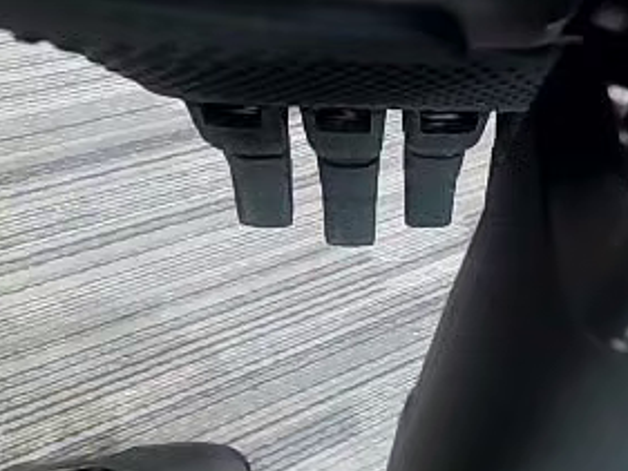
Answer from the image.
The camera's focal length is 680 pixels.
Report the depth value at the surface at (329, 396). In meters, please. 0.597 meters
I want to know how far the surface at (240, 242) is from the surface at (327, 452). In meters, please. 0.198 meters
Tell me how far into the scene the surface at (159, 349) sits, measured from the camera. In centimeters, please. 57.9 centimeters
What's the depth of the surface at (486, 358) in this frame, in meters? 0.067 meters
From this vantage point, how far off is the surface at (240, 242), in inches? 23.7 inches
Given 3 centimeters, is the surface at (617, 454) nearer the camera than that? no
